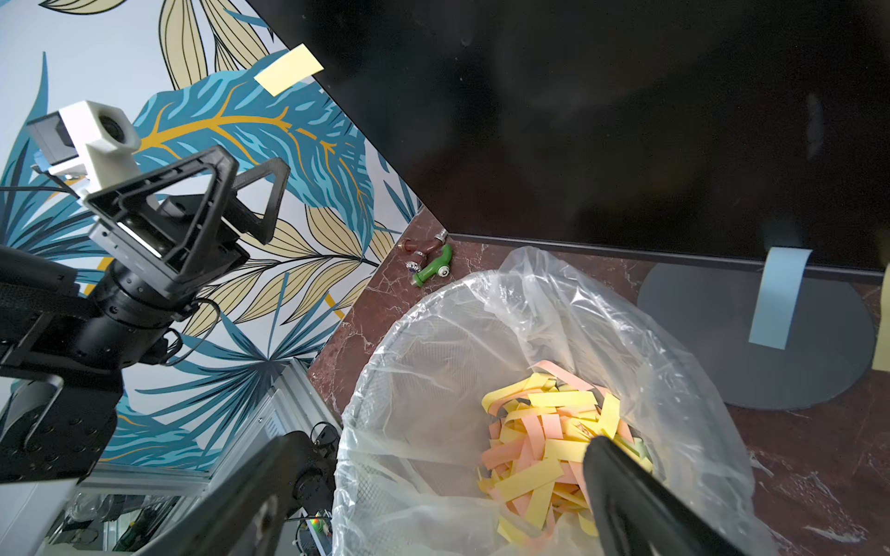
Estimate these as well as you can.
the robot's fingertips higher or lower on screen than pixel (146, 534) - higher
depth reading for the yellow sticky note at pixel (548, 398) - 37.2 cm
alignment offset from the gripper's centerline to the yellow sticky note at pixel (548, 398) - 13.0 cm right / 20.3 cm down
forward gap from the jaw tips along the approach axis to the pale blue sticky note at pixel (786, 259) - 14.1 cm
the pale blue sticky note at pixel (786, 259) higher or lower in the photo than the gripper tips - higher
